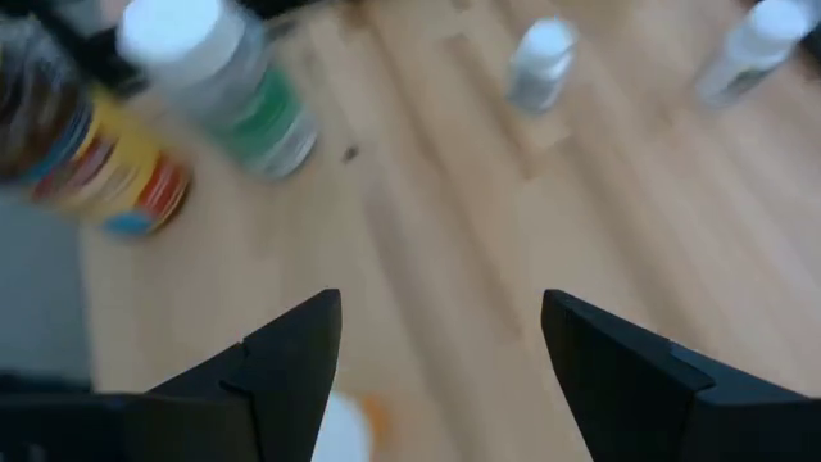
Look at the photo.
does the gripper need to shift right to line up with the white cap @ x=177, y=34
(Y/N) N
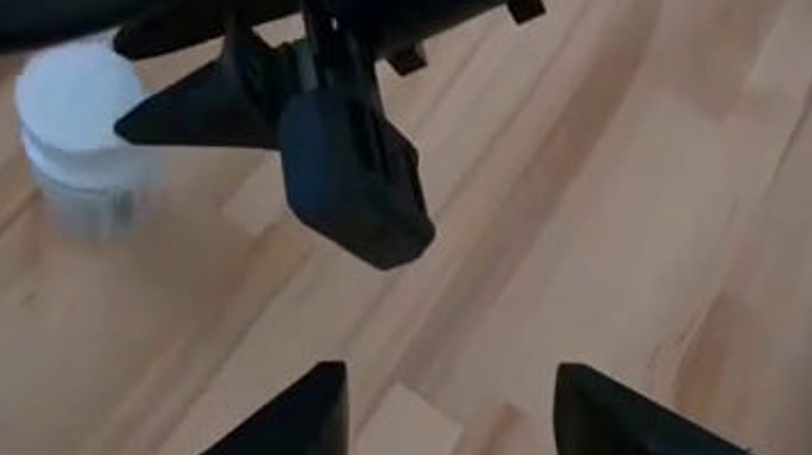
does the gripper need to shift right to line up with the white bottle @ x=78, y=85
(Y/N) N
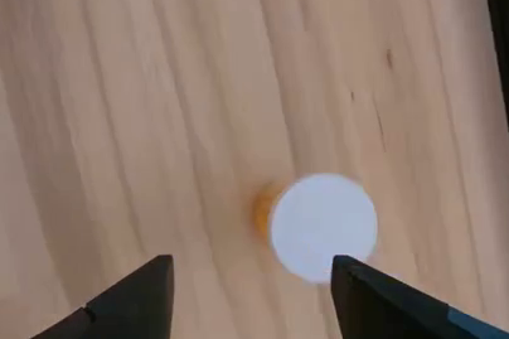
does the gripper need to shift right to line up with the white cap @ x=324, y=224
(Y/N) Y
